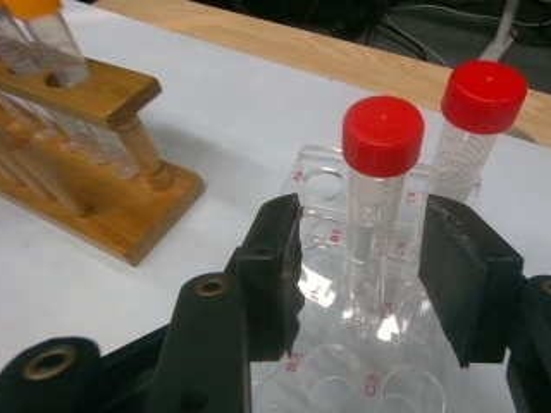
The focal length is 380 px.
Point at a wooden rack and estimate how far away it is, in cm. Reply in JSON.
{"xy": [133, 209], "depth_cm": 22.6}
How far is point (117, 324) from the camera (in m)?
0.196
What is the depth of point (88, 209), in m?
0.223
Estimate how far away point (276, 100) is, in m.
0.313
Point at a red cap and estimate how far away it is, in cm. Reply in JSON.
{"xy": [383, 121], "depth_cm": 9.3}
